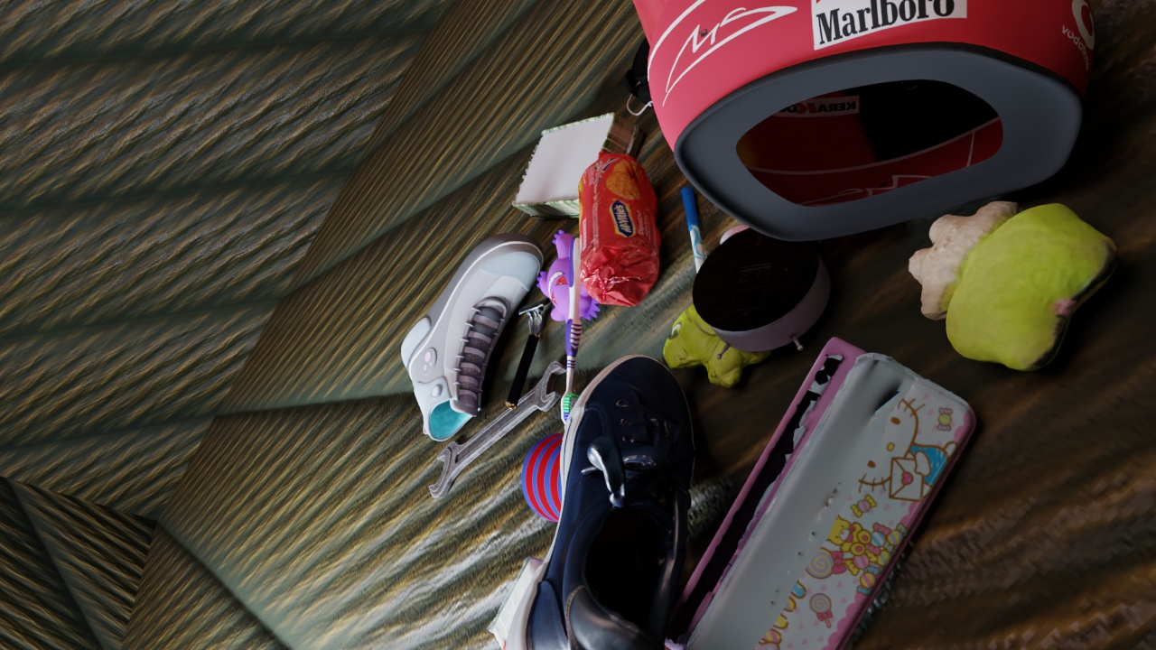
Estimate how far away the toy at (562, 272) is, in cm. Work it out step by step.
Edge pixels: (557, 232), (589, 321)
Actual size ≈ 9.9 cm
Size in pixels = √((589 − 557)² + (321 − 232)²) = 95 px
Focal length ≈ 830 px
Distance from the camera = focal length × actual size / size in pixels = 830 × 9.9 / 95 = 86.5 cm
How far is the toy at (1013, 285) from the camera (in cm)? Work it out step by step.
Edge pixels: (908, 267), (1114, 267)
Actual size ≈ 11.2 cm
Size in pixels = 1114 − 908 = 206 px
Distance from the camera = focal length × actual size / size in pixels = 830 × 11.2 / 206 = 45.1 cm
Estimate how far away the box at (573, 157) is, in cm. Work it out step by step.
Edge pixels: (616, 114), (524, 213)
Actual size ≈ 16.4 cm
Size in pixels = √((616 − 524)² + (213 − 114)²) = 135 px
Distance from the camera = focal length × actual size / size in pixels = 830 × 16.4 / 135 = 100.8 cm
